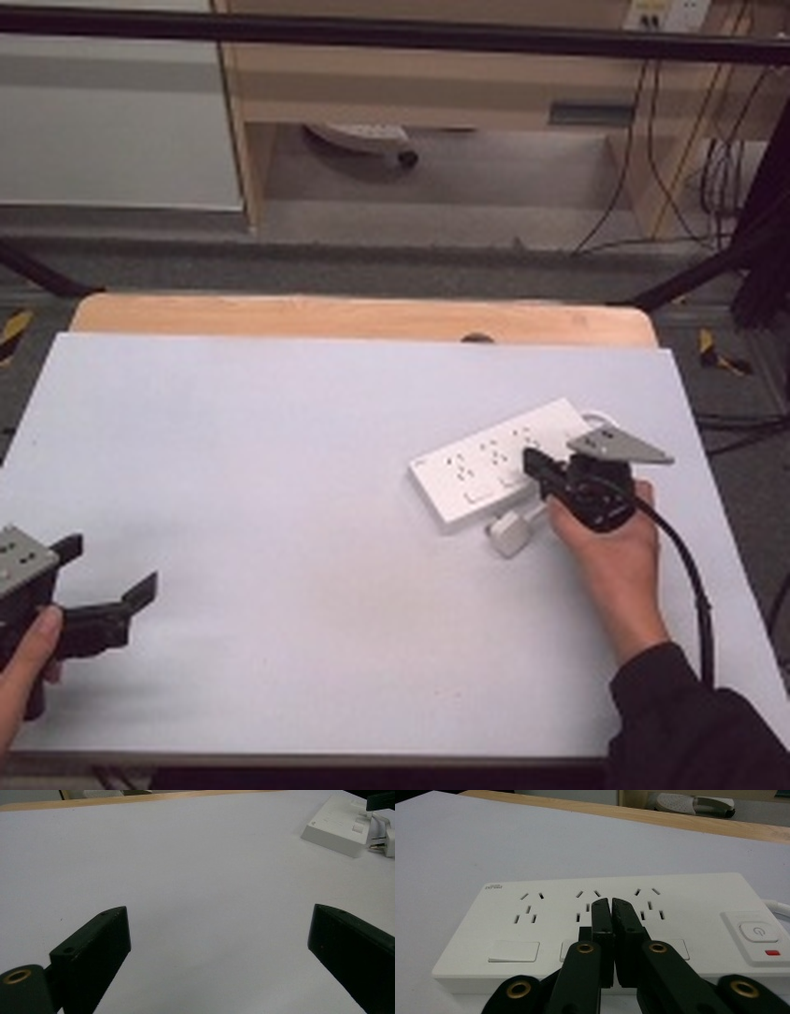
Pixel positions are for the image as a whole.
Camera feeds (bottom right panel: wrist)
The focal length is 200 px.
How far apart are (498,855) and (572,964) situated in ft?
0.77

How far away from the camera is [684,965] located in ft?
0.20

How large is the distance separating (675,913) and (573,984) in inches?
4.00

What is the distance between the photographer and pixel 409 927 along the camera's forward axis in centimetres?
17.9

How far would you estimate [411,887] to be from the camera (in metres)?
0.22

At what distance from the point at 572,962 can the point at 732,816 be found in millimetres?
1976

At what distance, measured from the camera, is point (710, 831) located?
29.1cm

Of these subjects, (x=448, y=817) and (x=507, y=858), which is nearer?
(x=507, y=858)

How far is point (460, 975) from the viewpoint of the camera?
0.12m

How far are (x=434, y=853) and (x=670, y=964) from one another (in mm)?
326

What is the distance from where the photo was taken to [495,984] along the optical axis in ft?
0.40

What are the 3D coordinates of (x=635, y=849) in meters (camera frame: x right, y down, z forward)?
(0.050, -0.062, 0.241)

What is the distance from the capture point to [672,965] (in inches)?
2.44

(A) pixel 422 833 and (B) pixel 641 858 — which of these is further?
(A) pixel 422 833

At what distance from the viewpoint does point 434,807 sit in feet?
1.35

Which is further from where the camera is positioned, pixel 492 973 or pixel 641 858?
pixel 641 858

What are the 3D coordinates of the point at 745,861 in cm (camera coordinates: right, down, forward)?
(15.7, -4.1, 20.8)
